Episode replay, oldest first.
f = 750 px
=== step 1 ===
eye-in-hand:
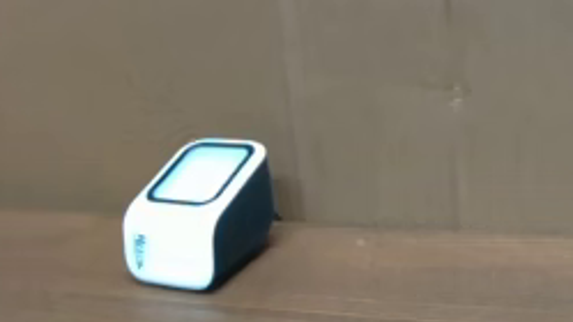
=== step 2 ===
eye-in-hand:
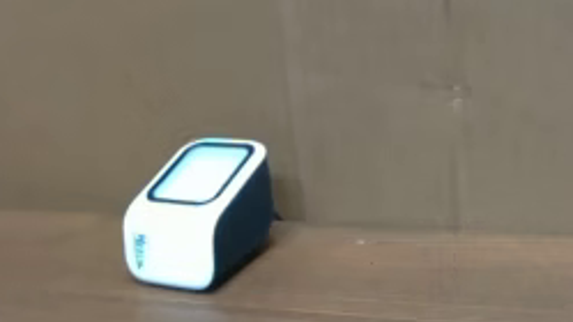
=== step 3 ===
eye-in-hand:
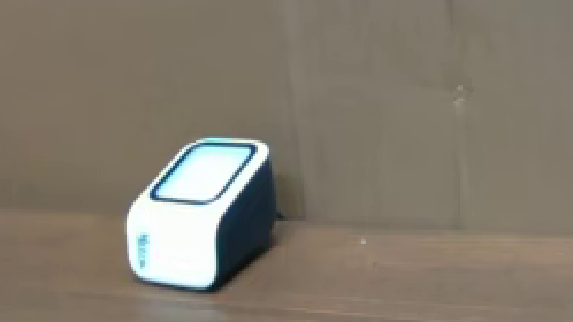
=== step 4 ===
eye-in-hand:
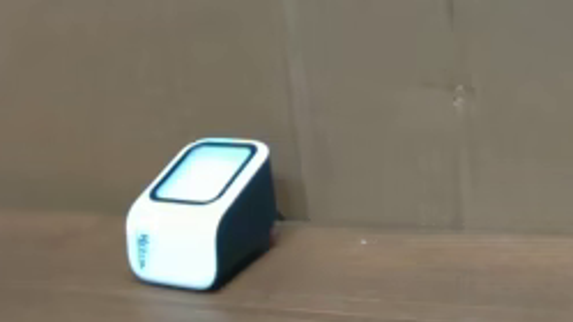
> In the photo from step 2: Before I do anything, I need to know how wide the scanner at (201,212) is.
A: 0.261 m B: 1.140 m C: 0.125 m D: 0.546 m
C: 0.125 m
